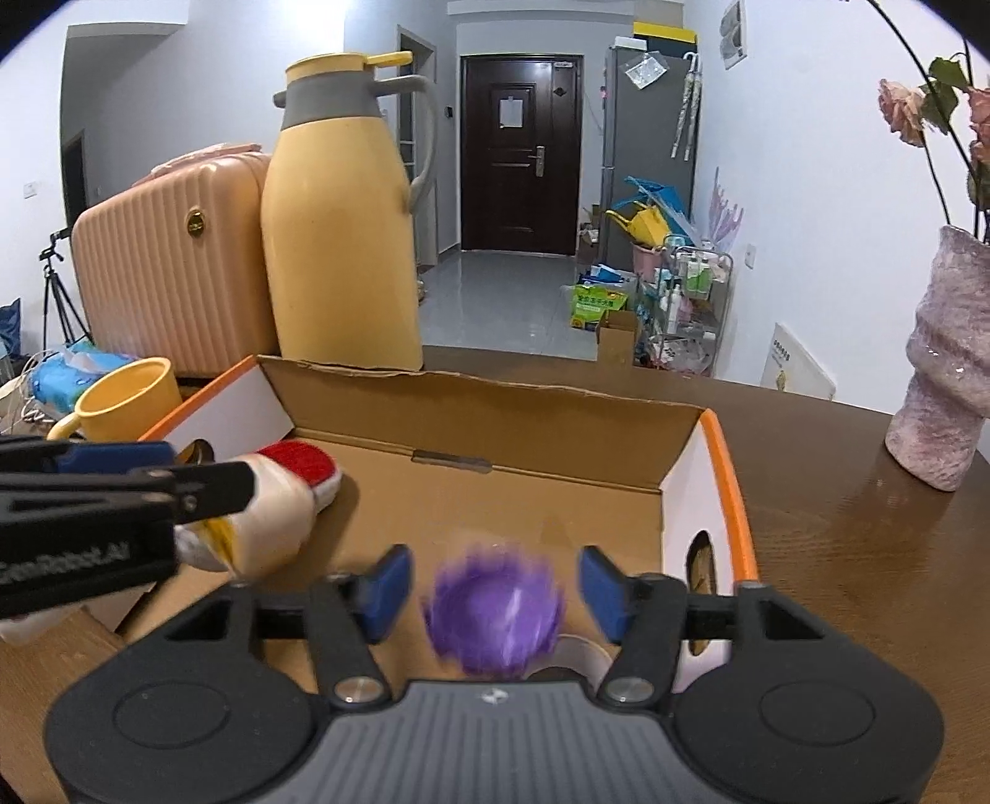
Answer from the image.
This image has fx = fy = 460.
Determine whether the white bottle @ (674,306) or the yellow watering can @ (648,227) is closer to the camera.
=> the white bottle
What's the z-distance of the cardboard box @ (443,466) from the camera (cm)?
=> roughly 32.1 centimetres
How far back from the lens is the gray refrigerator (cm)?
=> roughly 213.1 centimetres
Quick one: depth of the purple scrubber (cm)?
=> roughly 13.1 centimetres
